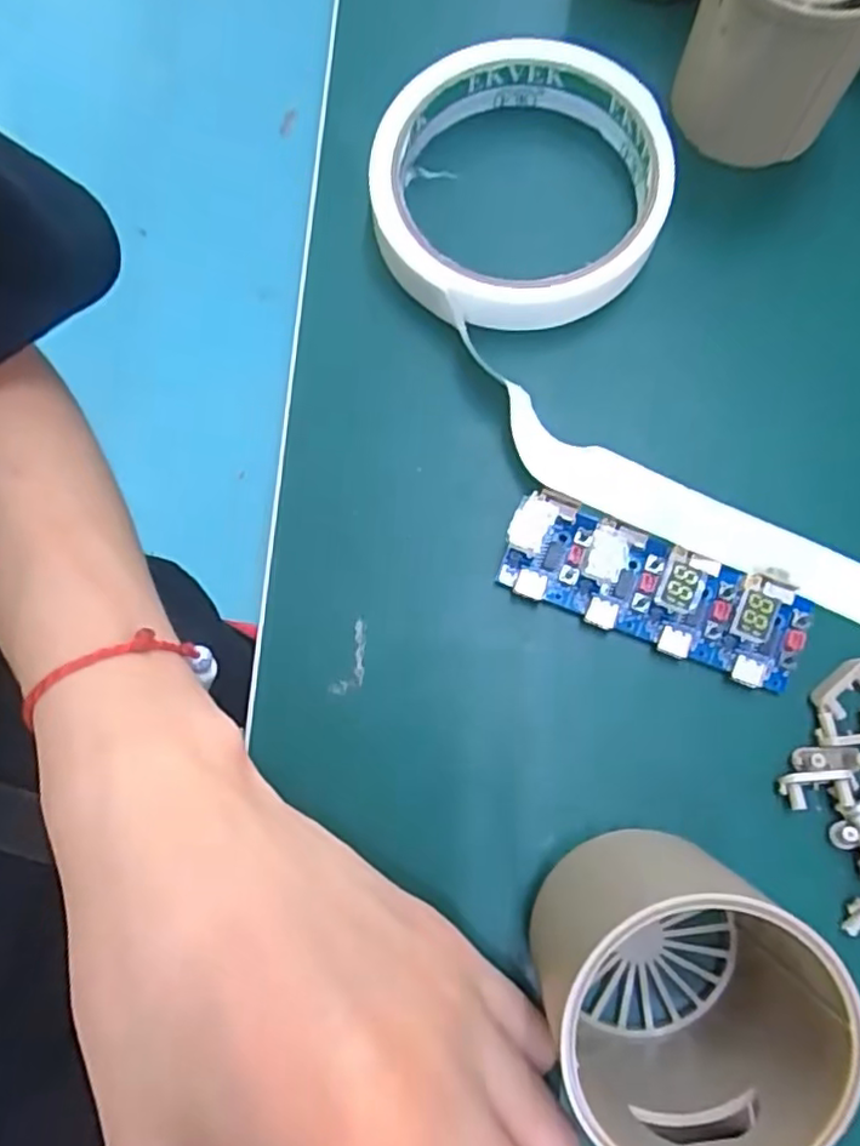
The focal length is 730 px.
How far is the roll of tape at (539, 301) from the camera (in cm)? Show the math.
Edges: (368, 181), (676, 181)
Physical span ≈ 9.8 cm
Span in the image = 676 − 368 = 308 px
Distance = focal length × physical span / span in the image = 730 × 9.8 / 308 = 23.2 cm
